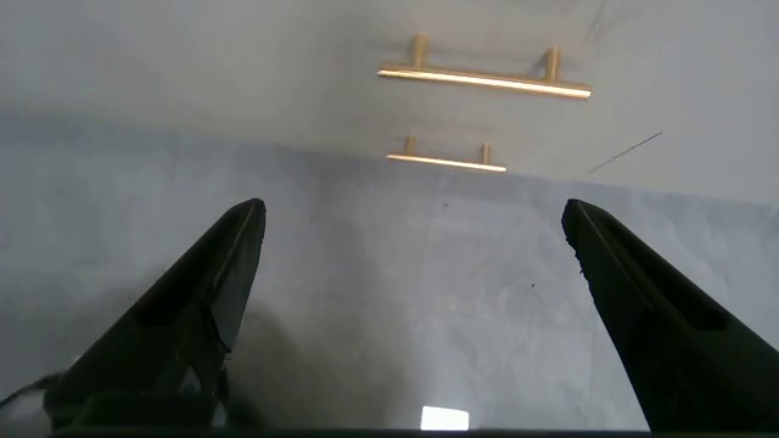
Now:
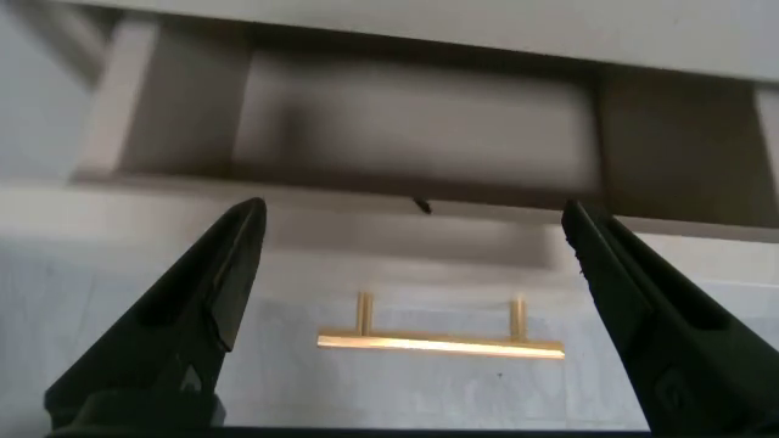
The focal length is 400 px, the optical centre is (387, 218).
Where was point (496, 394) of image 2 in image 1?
[526, 301]
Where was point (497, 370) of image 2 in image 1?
[530, 280]
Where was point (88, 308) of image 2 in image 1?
[167, 199]
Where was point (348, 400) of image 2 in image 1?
[389, 294]
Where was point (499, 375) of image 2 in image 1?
[532, 284]
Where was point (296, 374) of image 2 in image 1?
[343, 267]
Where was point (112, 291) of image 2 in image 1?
[186, 186]
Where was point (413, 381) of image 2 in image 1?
[449, 283]
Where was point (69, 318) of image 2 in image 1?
[153, 207]
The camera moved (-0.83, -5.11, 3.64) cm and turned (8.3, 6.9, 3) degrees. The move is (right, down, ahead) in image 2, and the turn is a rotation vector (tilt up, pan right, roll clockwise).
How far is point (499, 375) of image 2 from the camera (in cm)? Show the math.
Match in image 1: (532, 284)
Lens distortion: small
Corrected for the turn = (532, 284) rotated by (-8.3, -6.9, -3) degrees = (488, 335)
Parallax in y = 335 - 375 = -40 px
Pixels from centre = 335 - 218 = 117 px
Depth = (focal length · move down - pixels from centre · move ahead) / parallax = (400 · (-5.11) - 117 · 3.64) / (-40) = (-2044 - 425.88) / (-40) = -2469.88 / (-40) = 61.7 cm
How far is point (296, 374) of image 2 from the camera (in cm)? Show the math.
Match in image 1: (343, 267)
Lens distortion: small
Corrected for the turn = (343, 267) rotated by (-8.3, -6.9, -3) degrees = (296, 333)
Parallax in y = 333 - 374 = -41 px
Pixels from centre = 333 - 218 = 115 px
Depth = (focal length · move down - pixels from centre · move ahead) / parallax = (400 · (-5.11) - 115 · 3.64) / (-41) = (-2044 - 418.6) / (-41) = -2462.6 / (-41) = 60.1 cm
